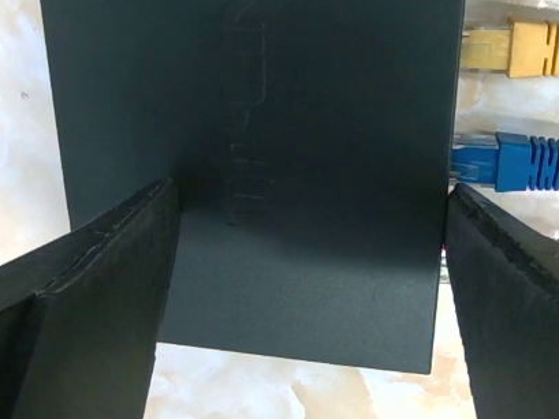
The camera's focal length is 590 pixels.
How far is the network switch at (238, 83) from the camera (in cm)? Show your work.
True size ≈ 9.8 cm
Opposite edges: (51, 83), (457, 83)
Apparent size = 457 - 51 = 406 px
Distance from the camera = focal length * true size / apparent size = 590 * 9.8 / 406 = 14.2 cm
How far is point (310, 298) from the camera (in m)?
0.154
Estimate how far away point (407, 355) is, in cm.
15.5
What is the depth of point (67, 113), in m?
0.149
